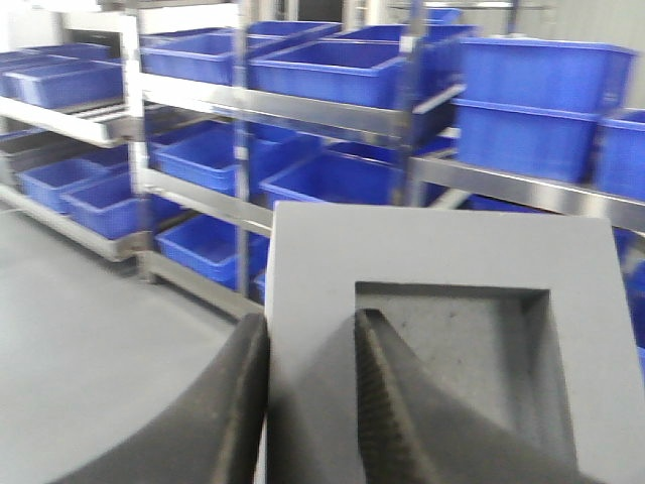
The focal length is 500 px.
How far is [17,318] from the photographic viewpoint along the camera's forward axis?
2095mm

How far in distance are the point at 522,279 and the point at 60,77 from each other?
272.9 cm

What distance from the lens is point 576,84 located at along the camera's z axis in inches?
46.12

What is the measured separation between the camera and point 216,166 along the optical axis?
7.544ft

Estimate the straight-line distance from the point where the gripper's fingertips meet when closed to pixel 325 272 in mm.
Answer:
17

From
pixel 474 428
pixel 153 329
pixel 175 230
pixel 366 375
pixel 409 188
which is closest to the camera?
pixel 474 428

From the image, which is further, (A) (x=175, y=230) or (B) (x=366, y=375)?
(A) (x=175, y=230)

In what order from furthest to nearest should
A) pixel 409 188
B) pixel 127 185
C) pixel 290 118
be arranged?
pixel 127 185
pixel 290 118
pixel 409 188

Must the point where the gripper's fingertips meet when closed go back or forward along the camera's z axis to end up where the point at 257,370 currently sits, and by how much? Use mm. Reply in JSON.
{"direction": "back", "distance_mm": 23}

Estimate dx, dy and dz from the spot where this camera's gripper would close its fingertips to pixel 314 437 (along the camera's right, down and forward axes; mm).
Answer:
(0, 16, -14)

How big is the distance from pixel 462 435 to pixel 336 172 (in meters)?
1.88

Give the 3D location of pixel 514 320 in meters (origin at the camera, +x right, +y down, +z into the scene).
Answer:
(0.058, 0.029, 0.143)

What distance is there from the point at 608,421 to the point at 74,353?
2.08 meters

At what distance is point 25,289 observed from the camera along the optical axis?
232.0 cm

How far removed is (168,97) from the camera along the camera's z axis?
2026mm

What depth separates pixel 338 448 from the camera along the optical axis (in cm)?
10.5

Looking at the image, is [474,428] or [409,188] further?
[409,188]

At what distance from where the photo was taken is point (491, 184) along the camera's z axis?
1.22 meters

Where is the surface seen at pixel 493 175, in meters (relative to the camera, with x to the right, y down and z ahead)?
(0.437, -0.107, 1.214)

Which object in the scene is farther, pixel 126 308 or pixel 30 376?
pixel 126 308

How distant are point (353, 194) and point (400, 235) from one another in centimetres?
178.4

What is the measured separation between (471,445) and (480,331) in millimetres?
75

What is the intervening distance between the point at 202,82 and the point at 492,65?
1.07 metres

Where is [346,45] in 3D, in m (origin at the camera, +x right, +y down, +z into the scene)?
(0.119, -0.623, 1.786)

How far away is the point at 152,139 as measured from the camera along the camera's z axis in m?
2.28

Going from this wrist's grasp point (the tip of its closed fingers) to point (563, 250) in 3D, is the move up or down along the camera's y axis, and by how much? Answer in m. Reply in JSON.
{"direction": "up", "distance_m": 0.022}

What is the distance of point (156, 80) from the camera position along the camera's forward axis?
2.05 meters
